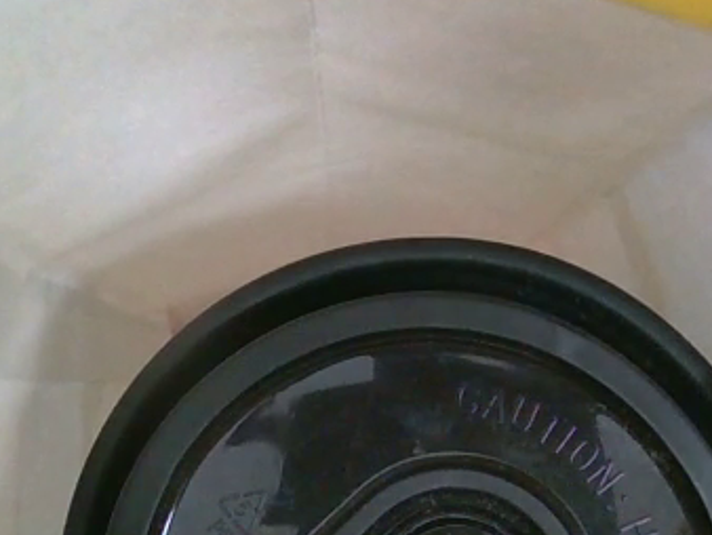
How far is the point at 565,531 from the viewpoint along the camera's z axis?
0.082 m

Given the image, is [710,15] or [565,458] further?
[565,458]

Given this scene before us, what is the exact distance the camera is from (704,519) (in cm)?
8.0

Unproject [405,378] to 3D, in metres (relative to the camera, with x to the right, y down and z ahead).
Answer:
(0.005, 0.012, 0.086)

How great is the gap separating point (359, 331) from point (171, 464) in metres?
0.023

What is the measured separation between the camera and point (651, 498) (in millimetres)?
82

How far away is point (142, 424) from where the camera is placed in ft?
0.295

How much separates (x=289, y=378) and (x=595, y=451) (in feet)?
0.108

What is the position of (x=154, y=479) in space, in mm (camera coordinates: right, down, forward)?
(-20, 22, 84)

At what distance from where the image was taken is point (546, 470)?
0.083 meters

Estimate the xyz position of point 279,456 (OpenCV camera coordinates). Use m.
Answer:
(-0.008, 0.020, 0.085)

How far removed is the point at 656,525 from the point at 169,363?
54mm

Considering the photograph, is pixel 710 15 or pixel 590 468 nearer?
pixel 710 15

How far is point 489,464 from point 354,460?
0.014 metres

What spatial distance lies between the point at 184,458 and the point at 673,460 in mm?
50

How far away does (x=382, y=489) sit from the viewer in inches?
3.31

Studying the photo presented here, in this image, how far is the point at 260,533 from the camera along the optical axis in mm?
84

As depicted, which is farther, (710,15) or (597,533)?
(597,533)

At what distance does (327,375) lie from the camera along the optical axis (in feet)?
0.284

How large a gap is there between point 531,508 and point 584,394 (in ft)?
0.043

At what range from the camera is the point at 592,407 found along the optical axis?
0.084 metres
